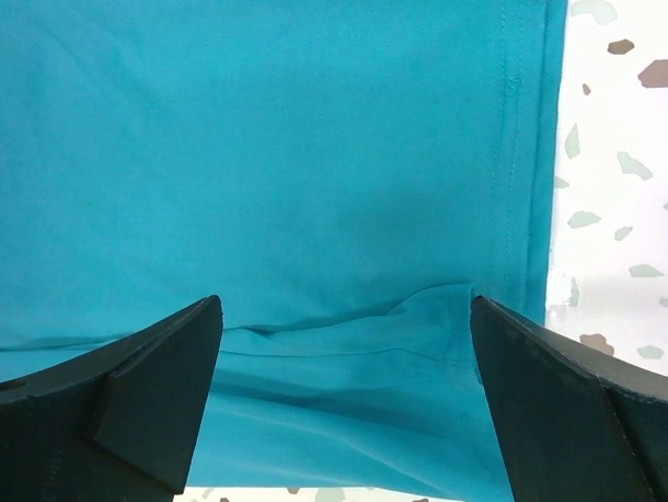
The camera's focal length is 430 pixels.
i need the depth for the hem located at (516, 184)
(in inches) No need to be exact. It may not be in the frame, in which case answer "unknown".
8 inches
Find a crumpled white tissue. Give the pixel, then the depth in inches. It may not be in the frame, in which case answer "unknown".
unknown
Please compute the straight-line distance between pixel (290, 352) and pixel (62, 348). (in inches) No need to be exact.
6 inches
